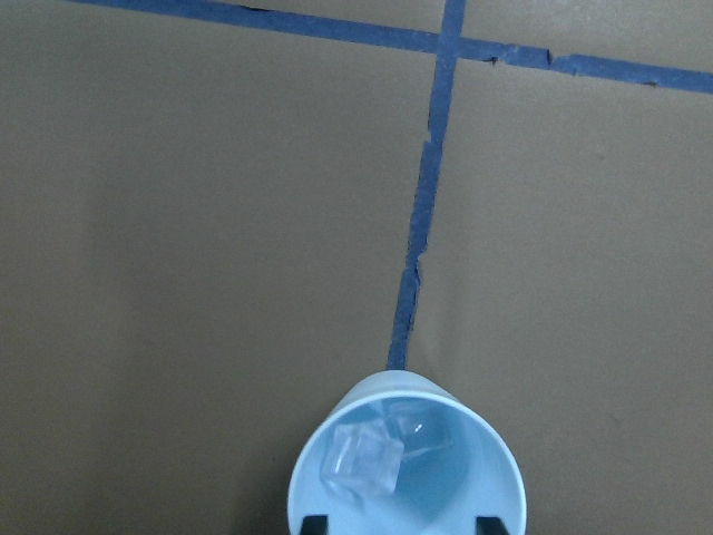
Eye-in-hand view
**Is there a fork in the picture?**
No, there isn't.

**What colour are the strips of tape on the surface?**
Blue

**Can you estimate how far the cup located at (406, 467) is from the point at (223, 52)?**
around 217 millimetres

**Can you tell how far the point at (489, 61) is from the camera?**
around 246 millimetres

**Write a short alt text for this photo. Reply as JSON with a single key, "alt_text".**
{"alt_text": "A pale cup holding translucent block-like pieces, on a plain surface marked with crossing strips of tape"}

